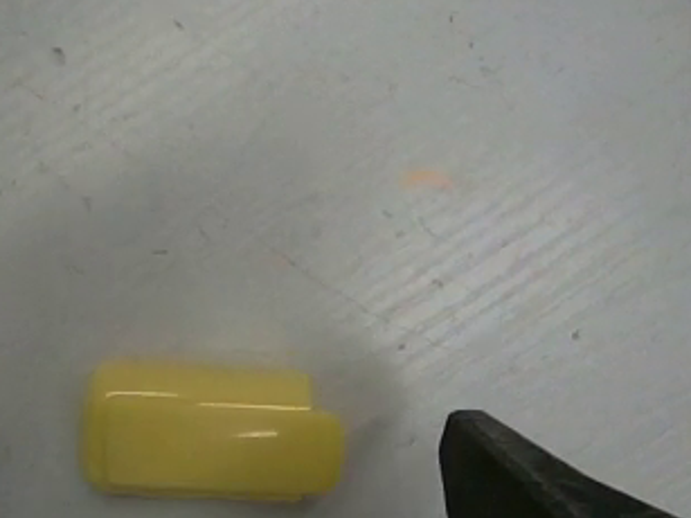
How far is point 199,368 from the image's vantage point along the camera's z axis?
0.518ft

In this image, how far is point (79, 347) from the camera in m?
0.156

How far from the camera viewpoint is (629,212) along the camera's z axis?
179mm

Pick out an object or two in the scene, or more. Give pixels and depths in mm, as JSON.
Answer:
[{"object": "yellow cap", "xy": [212, 433], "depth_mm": 147}]

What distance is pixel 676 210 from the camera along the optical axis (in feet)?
0.596

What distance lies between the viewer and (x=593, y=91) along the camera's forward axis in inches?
6.90

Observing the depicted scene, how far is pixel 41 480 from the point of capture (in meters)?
0.156

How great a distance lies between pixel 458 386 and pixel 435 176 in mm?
40

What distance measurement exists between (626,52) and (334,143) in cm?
5.8

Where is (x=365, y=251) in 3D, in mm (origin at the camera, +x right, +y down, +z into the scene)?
(3, -1, 167)

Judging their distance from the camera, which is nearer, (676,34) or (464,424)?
(464,424)

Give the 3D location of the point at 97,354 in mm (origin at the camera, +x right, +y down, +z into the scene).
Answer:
(-45, 17, 156)

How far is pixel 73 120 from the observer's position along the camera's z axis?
0.500ft

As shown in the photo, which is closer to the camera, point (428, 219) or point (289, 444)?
point (289, 444)

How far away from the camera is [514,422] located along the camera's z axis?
0.581ft

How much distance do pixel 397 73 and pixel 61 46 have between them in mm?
60

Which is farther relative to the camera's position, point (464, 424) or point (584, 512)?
point (464, 424)

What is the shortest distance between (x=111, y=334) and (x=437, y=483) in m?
0.070
